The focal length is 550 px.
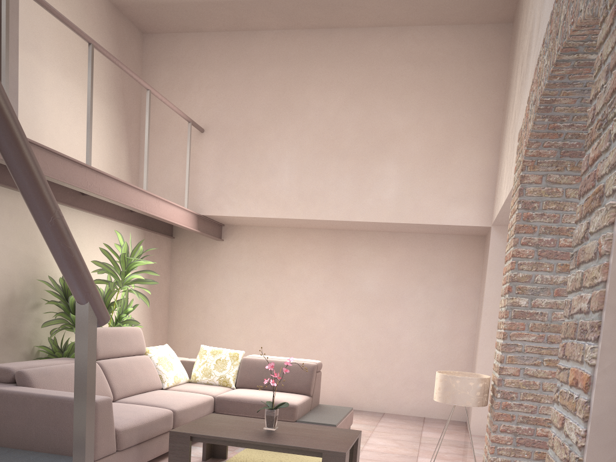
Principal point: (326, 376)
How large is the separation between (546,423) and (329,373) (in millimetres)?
3663

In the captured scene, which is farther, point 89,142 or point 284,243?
point 284,243

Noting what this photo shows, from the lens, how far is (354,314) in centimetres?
685

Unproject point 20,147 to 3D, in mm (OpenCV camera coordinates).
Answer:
(-504, -379, 899)

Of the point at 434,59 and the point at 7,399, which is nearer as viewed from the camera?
the point at 7,399

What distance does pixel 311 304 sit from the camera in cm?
695

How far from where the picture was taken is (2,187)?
4.45 meters

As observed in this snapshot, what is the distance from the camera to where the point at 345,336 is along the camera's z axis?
6907 millimetres

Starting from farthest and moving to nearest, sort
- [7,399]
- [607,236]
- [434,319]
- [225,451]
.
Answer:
1. [434,319]
2. [225,451]
3. [7,399]
4. [607,236]

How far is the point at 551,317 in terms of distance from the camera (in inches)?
141

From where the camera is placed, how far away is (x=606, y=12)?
5.64 feet

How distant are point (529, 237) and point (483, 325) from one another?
2326 mm

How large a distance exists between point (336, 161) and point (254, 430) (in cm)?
358

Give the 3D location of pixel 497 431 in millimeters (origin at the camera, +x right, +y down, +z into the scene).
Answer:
(1168, 370, 3719)

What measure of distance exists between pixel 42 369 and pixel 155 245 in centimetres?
355

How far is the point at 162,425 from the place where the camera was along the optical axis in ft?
13.3

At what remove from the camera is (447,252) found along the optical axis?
21.5 feet

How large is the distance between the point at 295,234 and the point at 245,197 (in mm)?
865

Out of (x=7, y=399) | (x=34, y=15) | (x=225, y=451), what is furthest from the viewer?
(x=34, y=15)

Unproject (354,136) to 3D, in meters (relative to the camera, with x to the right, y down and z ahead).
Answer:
(0.30, -2.63, 5.97)

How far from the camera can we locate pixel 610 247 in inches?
57.8

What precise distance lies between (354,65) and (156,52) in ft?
7.73

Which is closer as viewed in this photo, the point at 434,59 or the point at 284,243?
the point at 434,59
